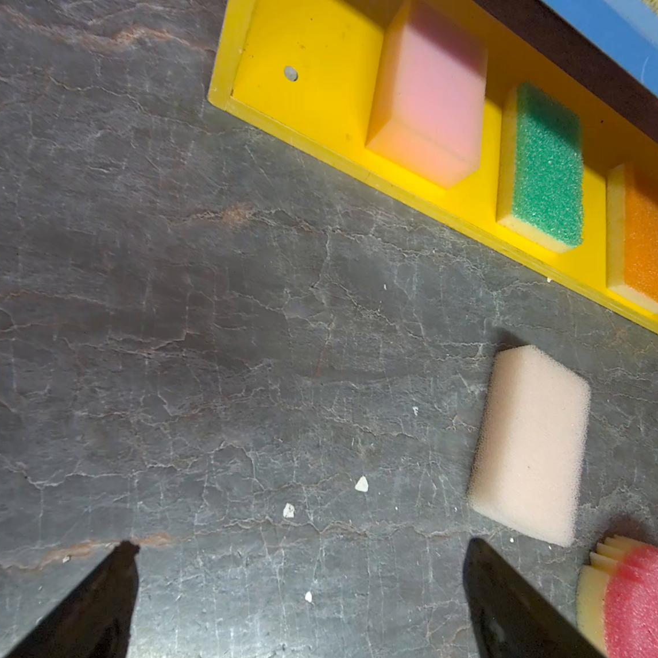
Which way in the image should the pale sponge seen at (525, 479) be dragged so it ends up nearer the round red smiley sponge seen at (647, 604), right or left?
A) left
B) right

B

If the camera were pointing due north, would the round red smiley sponge seen at (647, 604) be east or west of the pale sponge seen at (525, 479)?
A) west
B) east

B

If paint floods the photo upward from the bottom, does the pale sponge seen at (525, 479) stay clear of it longer than the round red smiley sponge seen at (647, 604)?
A) no
B) yes

B

